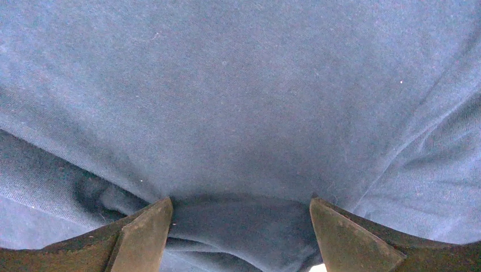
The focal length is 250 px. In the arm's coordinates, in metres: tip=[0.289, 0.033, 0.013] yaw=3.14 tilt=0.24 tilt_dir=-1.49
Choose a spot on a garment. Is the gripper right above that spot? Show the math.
Garment: pixel (239, 107)
Where the gripper would land: (241, 199)
Error right in the picture ≈ 0.000 m
Error up in the picture ≈ 0.058 m
Picture right, in the arm's axes = (cos(yaw), sin(yaw)) = (cos(3.14), sin(3.14)) = (-1.000, 0.002)
Picture up, in the arm's axes = (-sin(yaw), cos(yaw)) = (-0.002, -1.000)
Move = error right × picture right + error up × picture up = 0.000 × (-1.000, 0.002) + 0.058 × (-0.002, -1.000) = (0.000, -0.058) m
New position = tip + move = (0.289, 0.033) + (0.000, -0.058) = (0.289, -0.025) m
Distance to move = √(0.000² + (-0.058)²) = 0.058 m
Lined up (within 0.02 m)? 0.058 ≥ 0.02, so no
